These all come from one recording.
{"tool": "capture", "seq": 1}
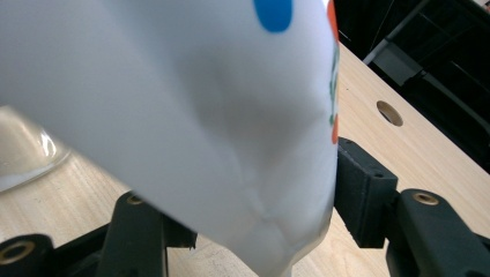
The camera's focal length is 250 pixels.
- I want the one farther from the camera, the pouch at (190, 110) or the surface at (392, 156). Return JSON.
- {"answer": "surface at (392, 156)"}
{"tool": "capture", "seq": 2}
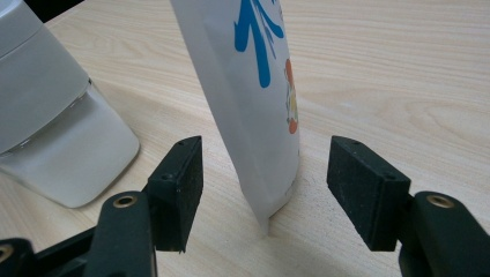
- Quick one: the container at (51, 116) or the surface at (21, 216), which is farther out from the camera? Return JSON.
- {"answer": "surface at (21, 216)"}
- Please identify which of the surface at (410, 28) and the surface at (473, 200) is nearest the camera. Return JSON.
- {"answer": "surface at (473, 200)"}
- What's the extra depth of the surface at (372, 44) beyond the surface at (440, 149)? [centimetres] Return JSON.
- {"answer_cm": 7.6}
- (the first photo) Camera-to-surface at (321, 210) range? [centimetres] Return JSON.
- {"answer_cm": 8.4}
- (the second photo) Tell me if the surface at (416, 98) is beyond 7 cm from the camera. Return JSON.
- {"answer": true}
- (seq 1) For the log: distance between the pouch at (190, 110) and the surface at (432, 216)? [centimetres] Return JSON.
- {"answer_cm": 6.2}
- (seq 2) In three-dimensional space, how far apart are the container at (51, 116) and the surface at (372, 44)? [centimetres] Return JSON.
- {"answer_cm": 25.2}
